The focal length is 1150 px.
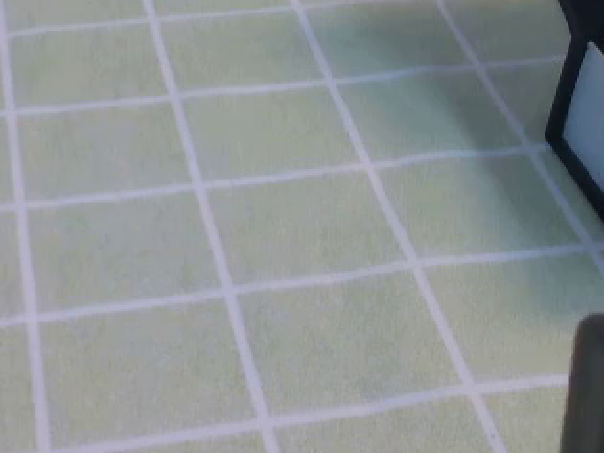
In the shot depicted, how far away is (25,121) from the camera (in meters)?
0.327

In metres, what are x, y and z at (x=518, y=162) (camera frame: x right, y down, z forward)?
(0.060, -0.018, 0.329)

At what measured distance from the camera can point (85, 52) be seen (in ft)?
1.158

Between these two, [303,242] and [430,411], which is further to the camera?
[303,242]

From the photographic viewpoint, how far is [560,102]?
1.071 feet

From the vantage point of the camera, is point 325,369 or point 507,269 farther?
point 507,269

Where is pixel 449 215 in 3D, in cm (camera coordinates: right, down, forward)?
(3.9, -0.3, 31.1)

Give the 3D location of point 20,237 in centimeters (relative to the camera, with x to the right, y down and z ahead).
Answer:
(-7.2, 0.3, 29.3)

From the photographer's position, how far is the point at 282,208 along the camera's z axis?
308mm

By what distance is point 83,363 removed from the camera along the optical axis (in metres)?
0.266

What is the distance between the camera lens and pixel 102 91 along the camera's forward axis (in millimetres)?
339

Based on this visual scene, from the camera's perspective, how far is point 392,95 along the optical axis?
1.139ft

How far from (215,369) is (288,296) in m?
0.029

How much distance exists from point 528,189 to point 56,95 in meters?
0.138

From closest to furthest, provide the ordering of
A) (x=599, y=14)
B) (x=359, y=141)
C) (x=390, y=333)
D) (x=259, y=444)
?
(x=259, y=444)
(x=390, y=333)
(x=599, y=14)
(x=359, y=141)

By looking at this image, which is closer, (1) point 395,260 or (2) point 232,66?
(1) point 395,260

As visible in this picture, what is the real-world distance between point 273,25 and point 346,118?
0.051 metres

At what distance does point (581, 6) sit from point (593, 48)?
0.037 feet

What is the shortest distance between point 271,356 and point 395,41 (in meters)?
0.136

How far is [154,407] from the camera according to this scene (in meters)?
0.259

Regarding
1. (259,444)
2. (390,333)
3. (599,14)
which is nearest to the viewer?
(259,444)

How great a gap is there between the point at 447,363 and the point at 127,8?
0.550 feet

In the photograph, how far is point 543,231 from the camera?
1.014ft
